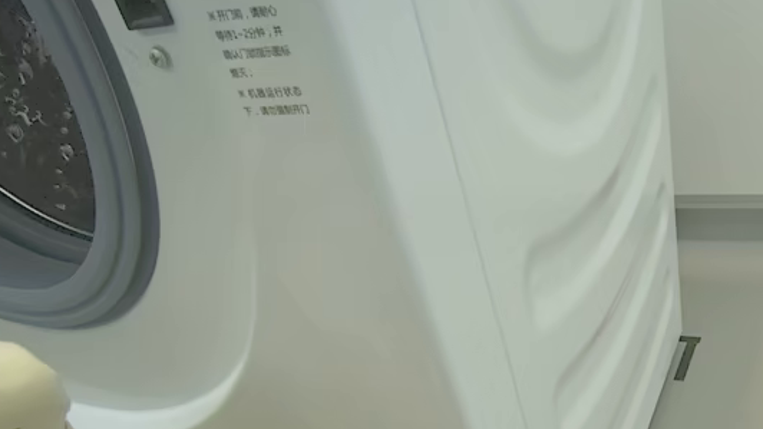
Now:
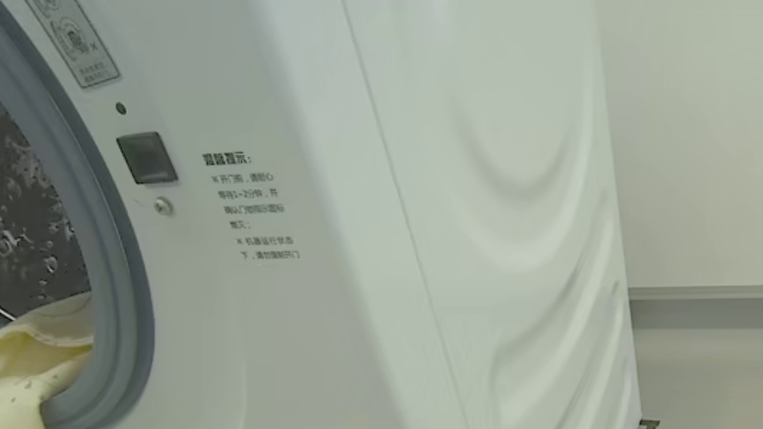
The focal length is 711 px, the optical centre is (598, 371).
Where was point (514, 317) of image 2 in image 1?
[552, 209]
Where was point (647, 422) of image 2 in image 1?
[688, 338]
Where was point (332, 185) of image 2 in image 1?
[342, 25]
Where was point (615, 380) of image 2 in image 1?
[657, 290]
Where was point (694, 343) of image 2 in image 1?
[741, 259]
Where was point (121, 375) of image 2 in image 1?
[126, 259]
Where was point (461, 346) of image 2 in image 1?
[493, 234]
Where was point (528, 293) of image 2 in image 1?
[568, 183]
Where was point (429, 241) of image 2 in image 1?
[458, 109]
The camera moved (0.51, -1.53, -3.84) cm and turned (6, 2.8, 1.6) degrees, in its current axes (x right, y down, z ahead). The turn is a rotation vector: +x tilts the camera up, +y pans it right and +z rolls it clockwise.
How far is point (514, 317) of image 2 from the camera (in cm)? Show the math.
Same point in image 1: (552, 209)
Lens distortion: small
With the camera's turn undone = (552, 209) rotated by (-6, -2.8, -1.6) degrees = (515, 287)
Disparity in y = 287 - 317 = -30 px
Pixels from centre = 287 - 371 = -84 px
Depth = (focal length · move down - pixels from centre · move ahead) / disparity = (711 · (-1.53) - (-84) · (-3.84)) / (-30) = (-1087.83 - 322.56) / (-30) = -1410.39 / (-30) = 47.0 cm
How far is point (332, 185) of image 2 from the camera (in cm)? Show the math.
Same point in image 1: (342, 25)
Lens distortion: small
With the camera's turn undone = (342, 25) rotated by (-6, -2.8, -1.6) degrees = (306, 115)
Disparity in y = 115 - 185 = -70 px
Pixels from centre = 115 - 371 = -256 px
Depth = (focal length · move down - pixels from centre · move ahead) / disparity = (711 · (-1.53) - (-256) · (-3.84)) / (-70) = (-1087.83 - 983.04) / (-70) = -2070.87 / (-70) = 29.6 cm
